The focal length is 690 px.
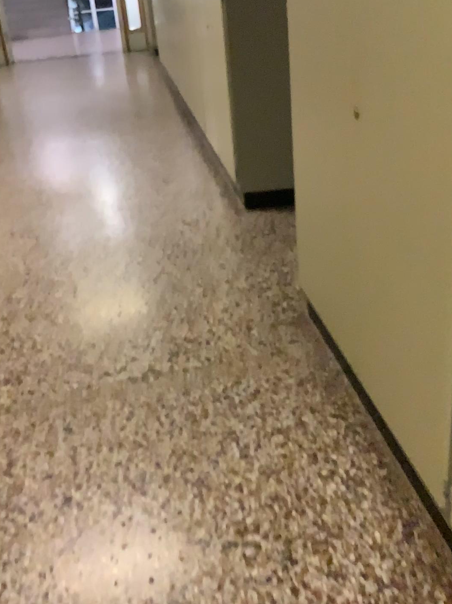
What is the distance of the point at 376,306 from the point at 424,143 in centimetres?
58

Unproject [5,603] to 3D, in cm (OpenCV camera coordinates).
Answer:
(-53, 73, 168)

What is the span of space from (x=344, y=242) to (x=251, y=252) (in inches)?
54.4

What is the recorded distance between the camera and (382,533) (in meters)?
1.76

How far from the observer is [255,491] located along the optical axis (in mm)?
1933

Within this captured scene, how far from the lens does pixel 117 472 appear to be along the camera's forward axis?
2057mm

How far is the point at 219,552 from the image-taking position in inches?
69.0

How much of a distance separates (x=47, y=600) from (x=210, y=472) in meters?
0.56

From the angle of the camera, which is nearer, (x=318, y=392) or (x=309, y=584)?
(x=309, y=584)

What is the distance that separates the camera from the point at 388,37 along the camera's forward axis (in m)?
1.47

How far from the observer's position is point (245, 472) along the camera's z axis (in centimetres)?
200

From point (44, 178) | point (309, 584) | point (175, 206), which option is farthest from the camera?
point (44, 178)

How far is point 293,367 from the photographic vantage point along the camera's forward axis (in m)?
2.47

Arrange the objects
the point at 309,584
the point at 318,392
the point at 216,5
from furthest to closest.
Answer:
the point at 216,5, the point at 318,392, the point at 309,584

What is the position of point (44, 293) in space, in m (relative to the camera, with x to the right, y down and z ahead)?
(-0.85, -0.04, 3.21)

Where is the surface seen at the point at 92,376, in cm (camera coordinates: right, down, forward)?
(-49, 27, 254)

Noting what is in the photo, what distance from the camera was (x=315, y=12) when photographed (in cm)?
186

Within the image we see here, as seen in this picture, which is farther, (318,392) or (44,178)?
(44,178)

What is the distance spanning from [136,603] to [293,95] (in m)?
1.48

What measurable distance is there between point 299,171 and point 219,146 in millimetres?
2046

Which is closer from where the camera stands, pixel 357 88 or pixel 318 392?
pixel 357 88

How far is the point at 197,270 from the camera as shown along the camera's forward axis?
129 inches

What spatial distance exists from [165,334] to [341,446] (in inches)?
37.8
